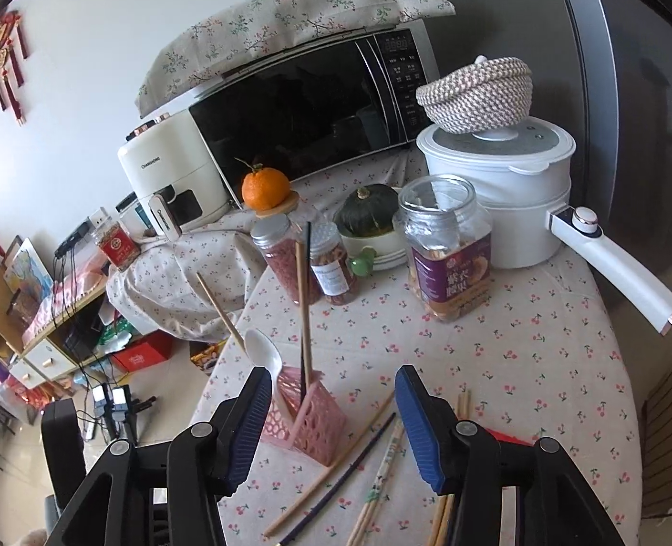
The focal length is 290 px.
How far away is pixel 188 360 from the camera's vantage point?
36.77 inches

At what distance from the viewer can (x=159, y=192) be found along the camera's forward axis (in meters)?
0.562

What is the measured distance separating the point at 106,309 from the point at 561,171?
4.068 feet

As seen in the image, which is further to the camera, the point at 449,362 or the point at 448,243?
the point at 449,362

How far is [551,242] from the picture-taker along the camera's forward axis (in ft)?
1.076

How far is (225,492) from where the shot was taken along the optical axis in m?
0.058

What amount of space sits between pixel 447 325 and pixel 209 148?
515 mm

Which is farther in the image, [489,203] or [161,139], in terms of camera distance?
[161,139]

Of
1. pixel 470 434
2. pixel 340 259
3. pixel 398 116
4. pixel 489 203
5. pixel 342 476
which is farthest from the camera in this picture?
pixel 398 116

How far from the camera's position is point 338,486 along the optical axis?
24.5 cm

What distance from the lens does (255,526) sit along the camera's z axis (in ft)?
0.740

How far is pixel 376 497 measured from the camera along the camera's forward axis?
0.736 feet

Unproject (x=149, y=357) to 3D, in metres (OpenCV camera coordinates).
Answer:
(-0.731, 0.315, 0.942)

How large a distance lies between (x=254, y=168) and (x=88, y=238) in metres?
0.880

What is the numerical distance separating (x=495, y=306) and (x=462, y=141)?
22.5 cm

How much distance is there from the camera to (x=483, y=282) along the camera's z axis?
33.7 cm

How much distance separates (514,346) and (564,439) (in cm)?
13.3

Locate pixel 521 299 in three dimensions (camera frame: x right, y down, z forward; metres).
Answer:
(0.251, 0.031, 0.341)

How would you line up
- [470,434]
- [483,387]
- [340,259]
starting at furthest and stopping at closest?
[340,259], [483,387], [470,434]

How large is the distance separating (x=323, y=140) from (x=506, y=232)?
376 mm

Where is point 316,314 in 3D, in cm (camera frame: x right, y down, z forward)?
(-3.0, 6.4, 44.9)

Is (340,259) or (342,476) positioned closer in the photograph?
(342,476)

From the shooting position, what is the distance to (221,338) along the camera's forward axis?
75.7 centimetres
